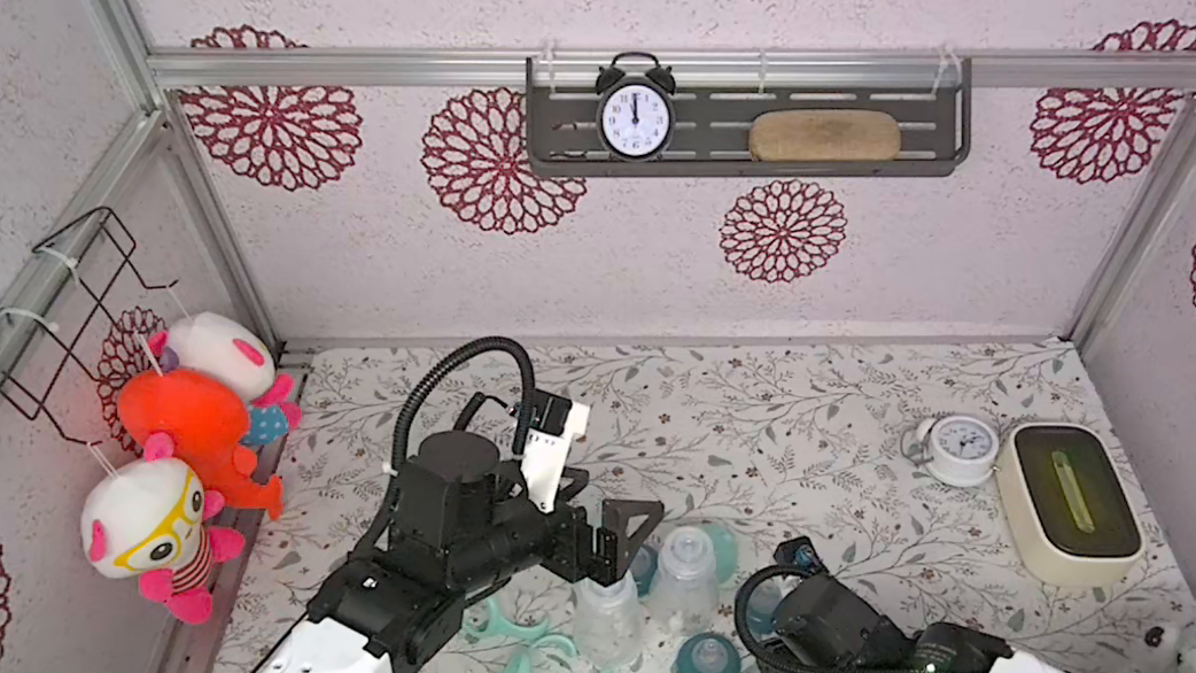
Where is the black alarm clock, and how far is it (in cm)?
(636, 109), 91.2 cm
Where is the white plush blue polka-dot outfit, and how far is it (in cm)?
(226, 348), 95.2 cm
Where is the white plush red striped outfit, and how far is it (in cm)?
(148, 516), 81.9 cm
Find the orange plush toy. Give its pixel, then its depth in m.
(191, 409), 0.891 m
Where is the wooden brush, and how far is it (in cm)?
(775, 136), 92.6 cm
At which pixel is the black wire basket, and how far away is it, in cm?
(79, 284), 80.6 cm
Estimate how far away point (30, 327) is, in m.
0.746
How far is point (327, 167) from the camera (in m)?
1.058
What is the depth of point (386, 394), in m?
1.185
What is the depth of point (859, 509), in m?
1.063
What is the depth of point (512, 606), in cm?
97.6
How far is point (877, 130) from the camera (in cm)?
92.9
